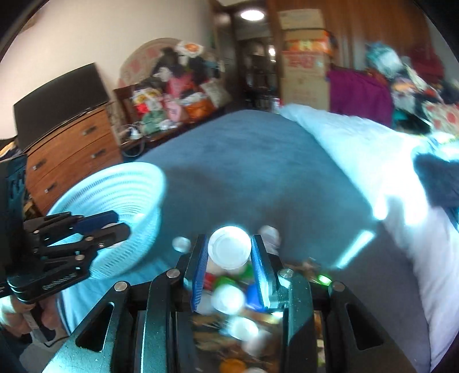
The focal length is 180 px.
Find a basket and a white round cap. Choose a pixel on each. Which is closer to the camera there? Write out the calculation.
Basket: at (120, 186), depth ≈ 42.5 cm
White round cap: at (229, 251), depth ≈ 10.9 cm
Depths: 10.9 < 42.5
Closer to the camera: white round cap
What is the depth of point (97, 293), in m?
0.223
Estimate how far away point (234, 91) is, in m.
2.150
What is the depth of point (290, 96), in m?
1.286
